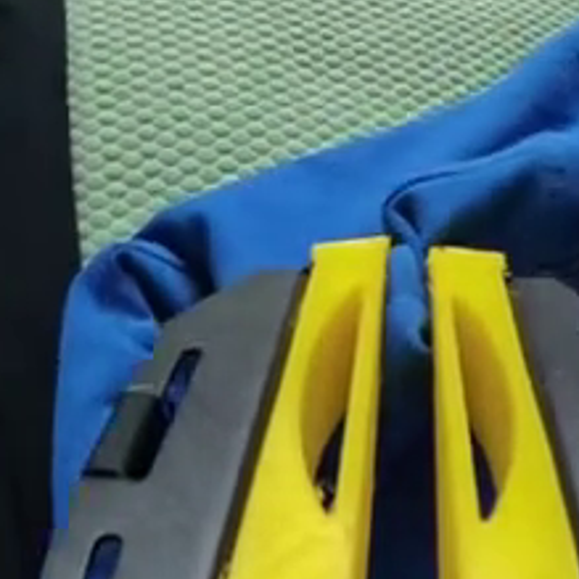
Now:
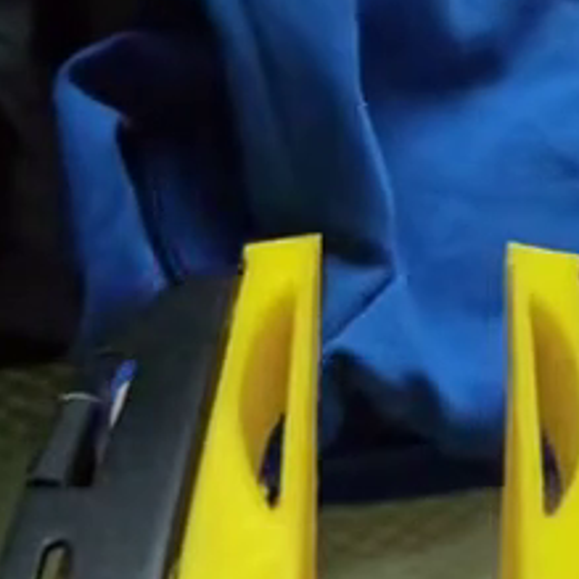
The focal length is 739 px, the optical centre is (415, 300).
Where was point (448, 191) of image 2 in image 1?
out of view
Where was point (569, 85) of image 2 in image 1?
out of view
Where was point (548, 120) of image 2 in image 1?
out of view
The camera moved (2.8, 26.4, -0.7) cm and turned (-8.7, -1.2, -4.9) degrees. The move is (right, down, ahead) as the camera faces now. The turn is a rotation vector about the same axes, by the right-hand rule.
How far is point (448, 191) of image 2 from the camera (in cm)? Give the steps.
In image 1: out of view, so can't triangulate
Depth ~ 27.0 cm
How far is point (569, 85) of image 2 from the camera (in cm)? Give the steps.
In image 1: out of view, so can't triangulate
Depth ~ 29.8 cm
